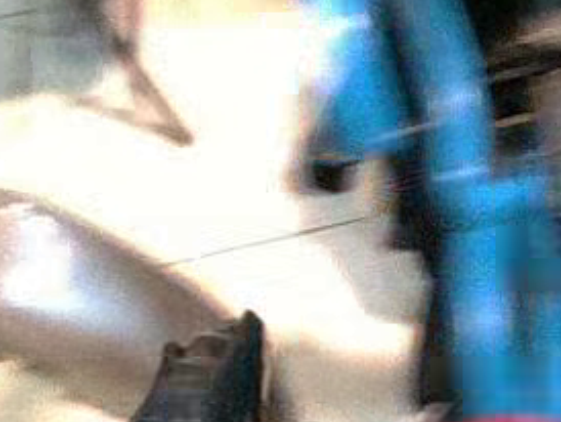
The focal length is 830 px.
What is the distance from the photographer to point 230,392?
89 millimetres

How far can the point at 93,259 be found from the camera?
41.7 cm

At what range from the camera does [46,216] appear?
1.356 ft

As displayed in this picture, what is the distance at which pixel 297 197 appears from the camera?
105.9 cm

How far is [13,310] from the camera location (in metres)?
0.387

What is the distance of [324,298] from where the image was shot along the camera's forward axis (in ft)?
3.197
